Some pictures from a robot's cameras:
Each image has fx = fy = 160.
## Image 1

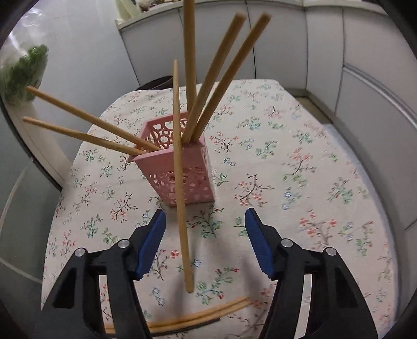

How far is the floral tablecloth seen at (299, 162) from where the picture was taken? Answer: approximately 22.1 cm
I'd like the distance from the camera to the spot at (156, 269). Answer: approximately 15.8 cm
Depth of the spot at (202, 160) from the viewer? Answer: approximately 15.2 cm
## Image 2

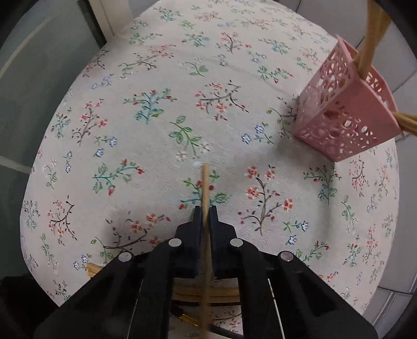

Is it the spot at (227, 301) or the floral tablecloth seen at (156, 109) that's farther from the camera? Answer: the floral tablecloth seen at (156, 109)
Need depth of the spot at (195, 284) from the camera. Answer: approximately 11.1 cm
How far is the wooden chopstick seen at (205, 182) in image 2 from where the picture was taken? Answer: approximately 12.9 cm
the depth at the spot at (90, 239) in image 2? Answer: approximately 11.3 cm
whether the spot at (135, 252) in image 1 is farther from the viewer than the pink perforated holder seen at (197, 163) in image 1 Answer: nope
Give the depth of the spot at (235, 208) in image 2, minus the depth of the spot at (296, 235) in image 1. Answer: -2.8 cm
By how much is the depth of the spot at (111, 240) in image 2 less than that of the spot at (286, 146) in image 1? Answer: 13.3 cm
